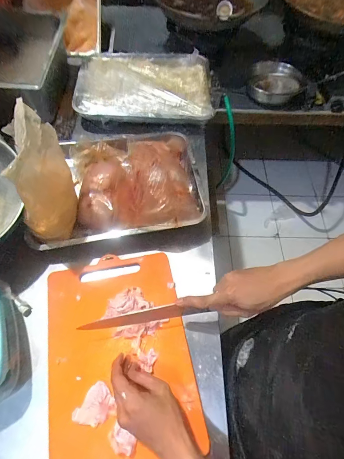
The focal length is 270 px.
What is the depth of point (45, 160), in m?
0.458
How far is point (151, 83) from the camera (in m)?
0.751
